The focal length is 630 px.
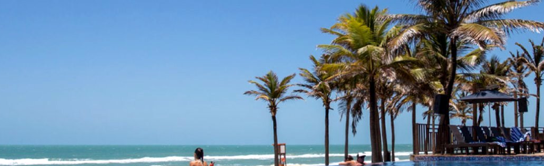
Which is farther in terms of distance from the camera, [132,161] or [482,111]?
[132,161]

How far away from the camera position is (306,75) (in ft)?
100

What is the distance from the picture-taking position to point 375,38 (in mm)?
20613

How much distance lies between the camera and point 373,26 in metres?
21.5

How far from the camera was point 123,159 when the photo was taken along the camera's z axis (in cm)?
7446

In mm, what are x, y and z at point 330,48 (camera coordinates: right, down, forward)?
(2011, -1183, 21512)

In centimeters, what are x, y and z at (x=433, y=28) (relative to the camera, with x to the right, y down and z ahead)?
(459, -154, 1745)

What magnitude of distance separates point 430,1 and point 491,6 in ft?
5.67

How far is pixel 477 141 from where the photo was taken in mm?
17136

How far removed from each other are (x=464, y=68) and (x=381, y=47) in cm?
395

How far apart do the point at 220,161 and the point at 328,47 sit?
47.7 meters

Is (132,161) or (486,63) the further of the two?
(132,161)

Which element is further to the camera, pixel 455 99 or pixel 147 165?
pixel 147 165

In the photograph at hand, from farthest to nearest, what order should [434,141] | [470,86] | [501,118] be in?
[501,118] > [470,86] > [434,141]

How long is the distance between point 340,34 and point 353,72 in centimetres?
221

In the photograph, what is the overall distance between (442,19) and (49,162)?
52121 millimetres

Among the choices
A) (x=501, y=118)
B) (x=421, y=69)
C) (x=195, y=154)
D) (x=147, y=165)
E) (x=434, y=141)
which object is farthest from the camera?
(x=147, y=165)

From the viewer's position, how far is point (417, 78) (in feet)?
70.8

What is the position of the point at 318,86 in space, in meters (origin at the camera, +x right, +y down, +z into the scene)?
(2.18, 0.18, 29.04)

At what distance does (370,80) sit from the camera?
2018 cm

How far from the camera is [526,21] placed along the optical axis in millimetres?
17323

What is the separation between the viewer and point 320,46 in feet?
70.9

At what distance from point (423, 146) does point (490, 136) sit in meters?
2.07
